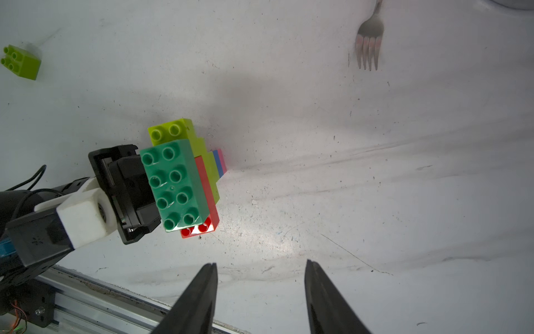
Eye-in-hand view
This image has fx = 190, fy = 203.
To set a sponge in the same half of the image as the green block located at x=169, y=164, should the robot put it in the right or left half?
Left.
Compared with panning right, does panning the camera left carry more or less chance of the green block located at x=169, y=164 blocking the middle of the view?
More.
